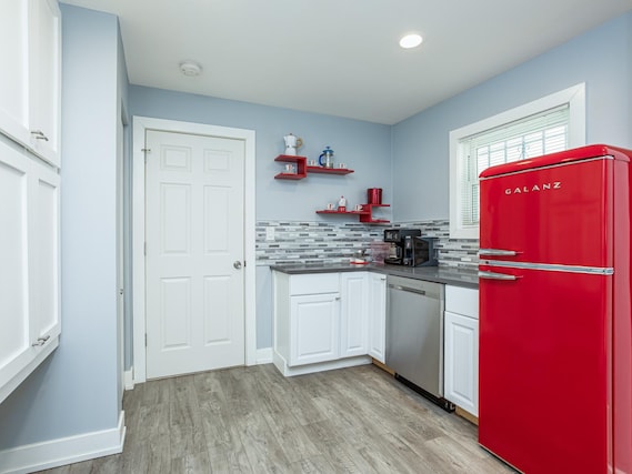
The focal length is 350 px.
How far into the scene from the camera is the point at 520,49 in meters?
2.30

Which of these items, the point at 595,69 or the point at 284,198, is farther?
the point at 284,198

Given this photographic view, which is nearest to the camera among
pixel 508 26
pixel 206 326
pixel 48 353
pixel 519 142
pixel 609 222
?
pixel 609 222

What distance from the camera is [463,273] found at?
104 inches

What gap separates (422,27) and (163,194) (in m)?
2.32

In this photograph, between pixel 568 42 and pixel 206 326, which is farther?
pixel 206 326

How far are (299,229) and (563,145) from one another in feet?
7.20

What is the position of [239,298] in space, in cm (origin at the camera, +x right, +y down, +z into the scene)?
(-71, 56, 323)

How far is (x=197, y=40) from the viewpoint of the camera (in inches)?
88.1

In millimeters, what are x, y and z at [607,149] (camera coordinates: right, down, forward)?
(1177, -355, 1402)

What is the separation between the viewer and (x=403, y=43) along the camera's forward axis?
2242mm

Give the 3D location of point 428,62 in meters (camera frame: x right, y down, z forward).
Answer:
(0.81, -1.25, 2.50)

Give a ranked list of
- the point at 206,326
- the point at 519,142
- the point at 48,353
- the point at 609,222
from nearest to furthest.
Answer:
1. the point at 609,222
2. the point at 48,353
3. the point at 519,142
4. the point at 206,326

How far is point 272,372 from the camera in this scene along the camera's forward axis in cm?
306

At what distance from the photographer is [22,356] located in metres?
1.38

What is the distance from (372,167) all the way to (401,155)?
1.07 feet

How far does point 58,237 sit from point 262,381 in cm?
183

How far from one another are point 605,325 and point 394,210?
2.55 m

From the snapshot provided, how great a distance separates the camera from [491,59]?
243cm

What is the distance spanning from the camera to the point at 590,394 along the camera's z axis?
1.43m

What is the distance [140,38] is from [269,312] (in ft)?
7.69

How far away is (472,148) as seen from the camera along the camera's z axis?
9.78 ft

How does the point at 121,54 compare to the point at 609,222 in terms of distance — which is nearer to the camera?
the point at 609,222
